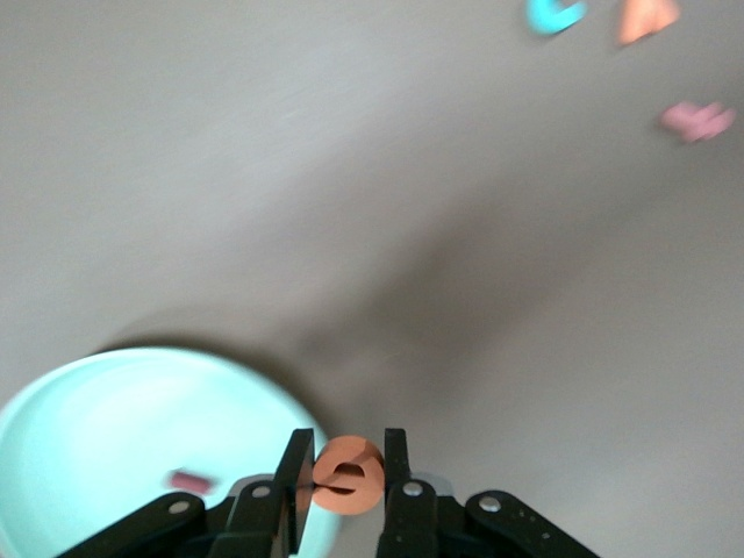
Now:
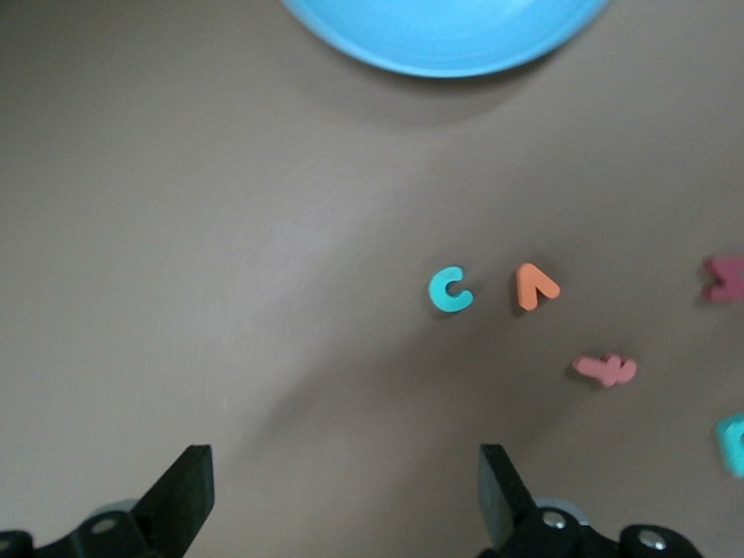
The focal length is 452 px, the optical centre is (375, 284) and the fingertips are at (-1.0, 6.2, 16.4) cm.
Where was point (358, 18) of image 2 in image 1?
out of view
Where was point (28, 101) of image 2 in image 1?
out of view
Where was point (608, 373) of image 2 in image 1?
[701, 122]
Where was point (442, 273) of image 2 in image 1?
out of view
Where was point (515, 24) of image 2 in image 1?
out of view
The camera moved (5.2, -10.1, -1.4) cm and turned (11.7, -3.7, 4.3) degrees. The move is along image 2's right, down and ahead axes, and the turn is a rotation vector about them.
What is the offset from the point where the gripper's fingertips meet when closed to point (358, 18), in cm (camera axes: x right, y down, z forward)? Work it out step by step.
In image 1: out of view, so can't triangulate
Depth by eye ≈ 22.9 cm
Right of the camera = (x - centre x) · depth / focal length = (358 - 375) · 22.9 / 452 = -0.9 cm
Down from the camera = (y - centre y) · depth / focal length = (18 - 284) · 22.9 / 452 = -13.5 cm
Offset = (right, down, depth) - fingertips = (-0.9, -13.5, 22.9) - (-1.0, 6.2, 16.4) = (0.1, -19.7, 6.5) cm
Between the fingers? no
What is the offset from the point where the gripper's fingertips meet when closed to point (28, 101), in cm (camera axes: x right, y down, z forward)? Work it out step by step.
In image 1: out of view, so can't triangulate
Depth by eye ≈ 24.5 cm
Right of the camera ≈ -19.0 cm
Down from the camera ≈ -10.0 cm
Offset = (right, down, depth) - fingertips = (-19.0, -10.0, 24.5) - (-1.0, 6.2, 16.4) = (-18.0, -16.2, 8.1) cm
Between the fingers? no
